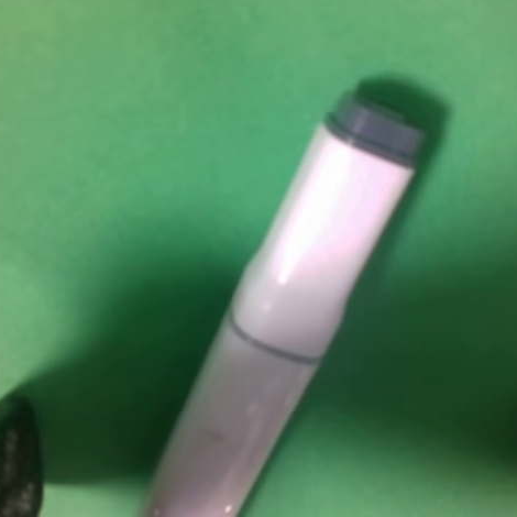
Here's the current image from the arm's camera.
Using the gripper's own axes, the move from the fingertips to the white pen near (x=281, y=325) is 2 mm to the left, 28 mm up and 13 mm back.
